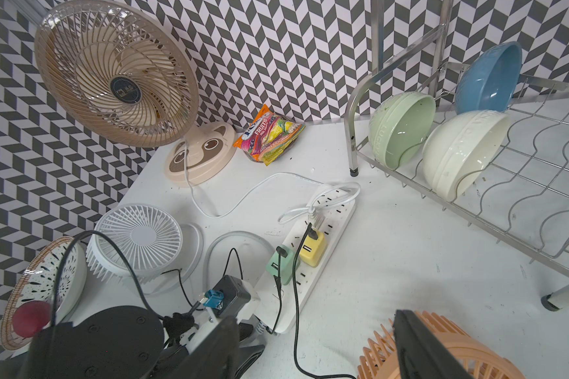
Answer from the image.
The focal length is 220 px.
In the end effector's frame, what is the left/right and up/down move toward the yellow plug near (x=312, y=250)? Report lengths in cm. 2.5cm right / 13.2cm down
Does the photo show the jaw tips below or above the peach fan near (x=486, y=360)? above
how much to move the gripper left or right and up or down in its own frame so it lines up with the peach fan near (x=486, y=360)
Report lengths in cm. 15.3cm right / 10.7cm down
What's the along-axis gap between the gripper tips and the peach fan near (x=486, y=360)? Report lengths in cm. 4.1cm
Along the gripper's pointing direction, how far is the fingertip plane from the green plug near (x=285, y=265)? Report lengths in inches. 7.6in
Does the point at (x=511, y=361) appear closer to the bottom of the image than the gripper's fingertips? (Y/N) Y
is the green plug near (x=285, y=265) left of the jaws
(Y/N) Y
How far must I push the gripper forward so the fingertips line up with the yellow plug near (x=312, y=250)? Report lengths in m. 0.194m
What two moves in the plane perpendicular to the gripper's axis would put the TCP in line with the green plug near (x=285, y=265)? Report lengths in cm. 1.6cm left / 16.0cm down
